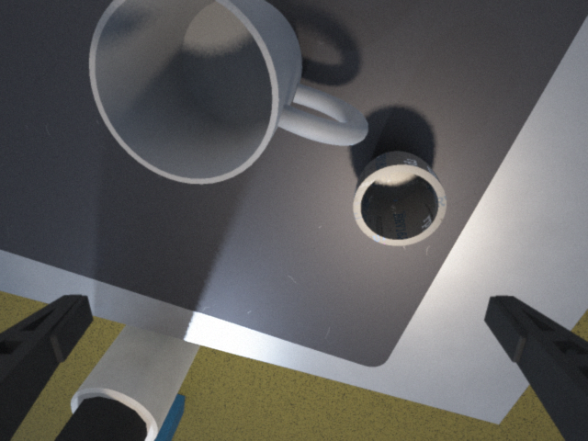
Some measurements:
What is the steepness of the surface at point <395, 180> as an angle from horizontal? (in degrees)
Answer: Approximately 0 deg.
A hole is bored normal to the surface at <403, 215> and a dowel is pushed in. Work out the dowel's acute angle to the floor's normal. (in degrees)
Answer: Approximately 79 deg.
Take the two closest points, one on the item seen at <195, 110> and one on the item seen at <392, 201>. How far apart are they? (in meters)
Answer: Approximately 0.022 meters.
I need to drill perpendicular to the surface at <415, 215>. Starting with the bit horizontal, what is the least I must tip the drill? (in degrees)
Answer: Approximately 8 deg.
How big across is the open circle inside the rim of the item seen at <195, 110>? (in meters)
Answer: Approximately 0.071 meters.
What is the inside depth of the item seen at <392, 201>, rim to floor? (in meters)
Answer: Approximately 0.037 meters.
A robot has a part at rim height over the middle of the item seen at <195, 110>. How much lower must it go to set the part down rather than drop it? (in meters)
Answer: Approximately 0.078 meters.
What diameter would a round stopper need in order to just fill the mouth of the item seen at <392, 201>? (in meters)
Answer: Approximately 0.040 meters.
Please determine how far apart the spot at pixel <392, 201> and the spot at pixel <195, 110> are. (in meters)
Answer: Approximately 0.131 meters.
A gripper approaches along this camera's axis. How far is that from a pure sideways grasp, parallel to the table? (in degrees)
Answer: Approximately 60 deg.
